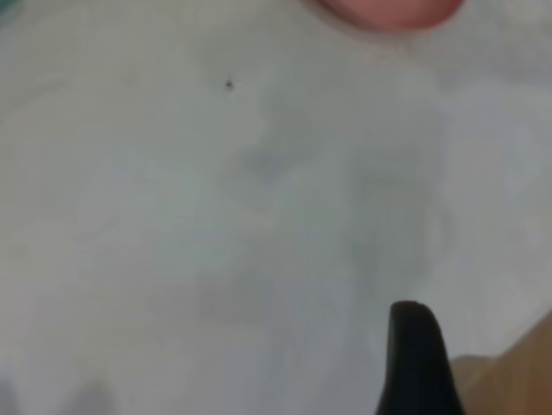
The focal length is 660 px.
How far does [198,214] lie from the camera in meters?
0.391

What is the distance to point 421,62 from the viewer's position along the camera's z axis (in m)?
0.518

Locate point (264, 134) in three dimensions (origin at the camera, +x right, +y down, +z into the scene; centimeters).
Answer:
(-0.8, -4.7, 42.7)

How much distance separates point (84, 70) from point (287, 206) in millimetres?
145

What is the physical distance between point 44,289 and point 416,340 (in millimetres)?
272

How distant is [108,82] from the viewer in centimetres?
38.1

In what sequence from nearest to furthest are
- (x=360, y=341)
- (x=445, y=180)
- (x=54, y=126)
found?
(x=54, y=126) < (x=360, y=341) < (x=445, y=180)

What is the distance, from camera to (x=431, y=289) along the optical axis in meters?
0.469

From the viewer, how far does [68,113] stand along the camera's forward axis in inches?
14.43

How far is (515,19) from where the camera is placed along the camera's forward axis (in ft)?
1.959

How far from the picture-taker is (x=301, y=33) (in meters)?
0.462

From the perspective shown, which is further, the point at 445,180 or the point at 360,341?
the point at 445,180

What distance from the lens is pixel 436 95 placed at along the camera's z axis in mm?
518

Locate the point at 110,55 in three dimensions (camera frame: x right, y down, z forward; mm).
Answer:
(-94, -87, 385)

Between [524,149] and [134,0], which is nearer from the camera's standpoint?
[134,0]

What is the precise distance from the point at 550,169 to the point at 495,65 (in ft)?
0.331

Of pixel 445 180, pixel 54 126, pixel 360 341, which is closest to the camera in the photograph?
pixel 54 126

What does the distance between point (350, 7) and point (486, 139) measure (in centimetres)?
16.2

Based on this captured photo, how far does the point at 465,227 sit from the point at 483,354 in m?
0.094

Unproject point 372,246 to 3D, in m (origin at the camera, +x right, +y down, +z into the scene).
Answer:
(0.066, 0.027, 0.451)

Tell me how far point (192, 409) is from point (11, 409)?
90mm

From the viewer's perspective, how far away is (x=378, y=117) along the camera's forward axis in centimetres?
48.1
